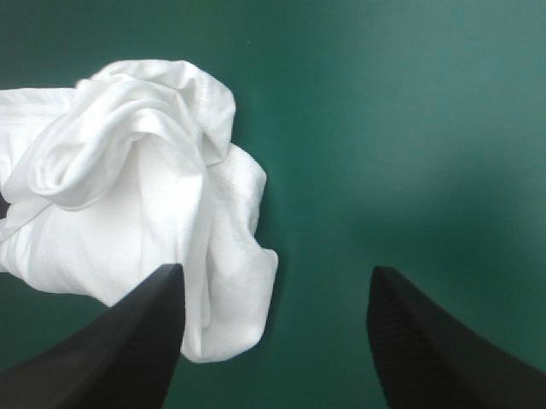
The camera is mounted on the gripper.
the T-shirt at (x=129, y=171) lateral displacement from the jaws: 6.8 cm left.
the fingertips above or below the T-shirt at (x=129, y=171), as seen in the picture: Below.
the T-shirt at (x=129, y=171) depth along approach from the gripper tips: 8.2 cm.
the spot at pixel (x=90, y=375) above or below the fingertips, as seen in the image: Below.
